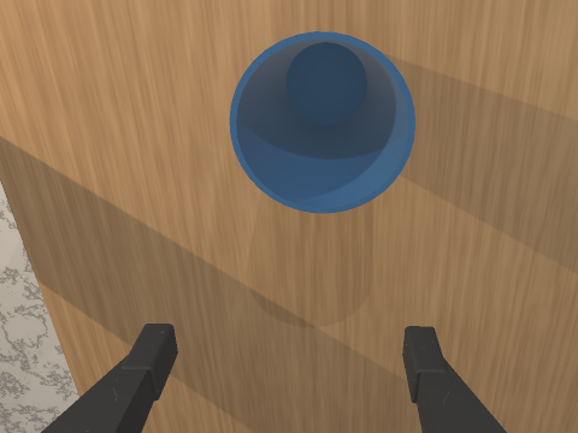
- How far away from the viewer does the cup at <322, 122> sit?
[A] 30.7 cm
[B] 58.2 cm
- A
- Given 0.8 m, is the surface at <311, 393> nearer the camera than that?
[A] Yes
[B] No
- A
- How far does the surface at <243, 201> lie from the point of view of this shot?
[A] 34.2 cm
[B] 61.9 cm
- A
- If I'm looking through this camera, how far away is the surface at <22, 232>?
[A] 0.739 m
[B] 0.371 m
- B
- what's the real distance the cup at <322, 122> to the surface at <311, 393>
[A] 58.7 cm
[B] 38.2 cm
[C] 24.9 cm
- C
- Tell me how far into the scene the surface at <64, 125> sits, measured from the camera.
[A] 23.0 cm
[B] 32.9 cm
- B
